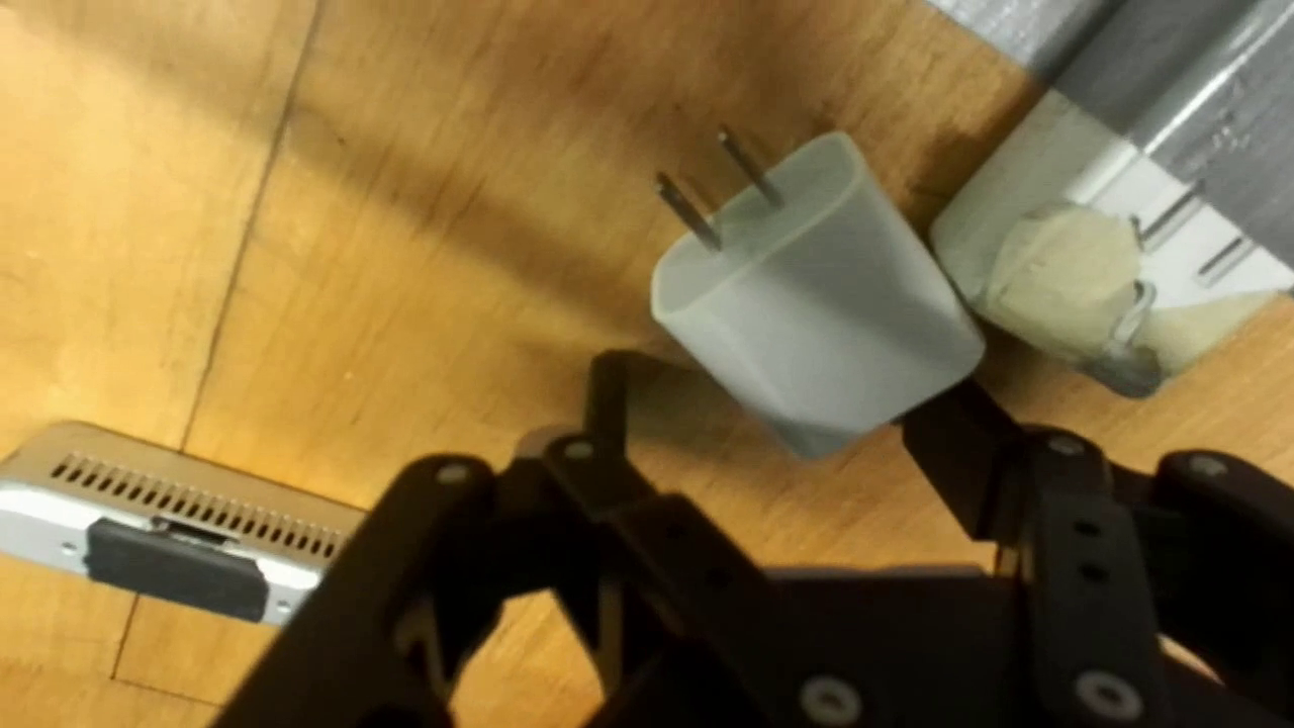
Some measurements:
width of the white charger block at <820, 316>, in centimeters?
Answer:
4.0 centimeters
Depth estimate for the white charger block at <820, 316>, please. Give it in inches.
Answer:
4.8 inches
